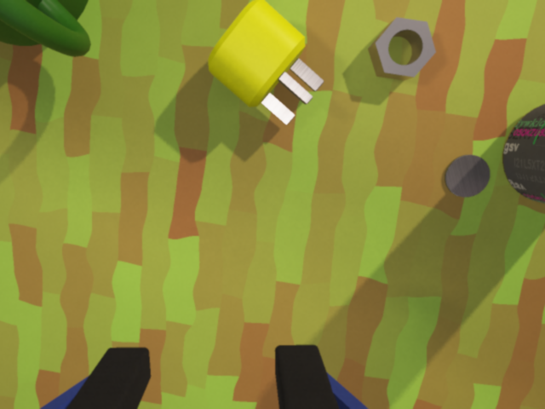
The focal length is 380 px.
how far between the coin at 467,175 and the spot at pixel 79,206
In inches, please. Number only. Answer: 8.6
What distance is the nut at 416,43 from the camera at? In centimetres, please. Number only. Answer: 19.6
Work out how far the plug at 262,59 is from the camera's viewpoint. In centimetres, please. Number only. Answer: 16.7
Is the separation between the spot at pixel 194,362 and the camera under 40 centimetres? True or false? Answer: true
